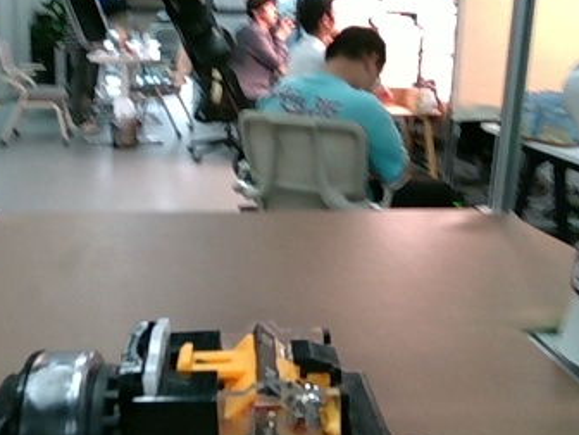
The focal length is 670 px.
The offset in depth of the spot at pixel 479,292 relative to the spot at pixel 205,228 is -0.254 m.
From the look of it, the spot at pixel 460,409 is 0.828 m from the camera.
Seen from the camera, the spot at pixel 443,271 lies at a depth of 1.251 m.
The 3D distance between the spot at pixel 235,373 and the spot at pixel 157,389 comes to 0.017 m.
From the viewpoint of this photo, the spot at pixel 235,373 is 0.147 m away.
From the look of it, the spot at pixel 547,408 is 0.841 m from the camera.
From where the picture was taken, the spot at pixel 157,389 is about 0.141 m away.
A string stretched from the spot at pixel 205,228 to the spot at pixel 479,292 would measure 0.567 m.
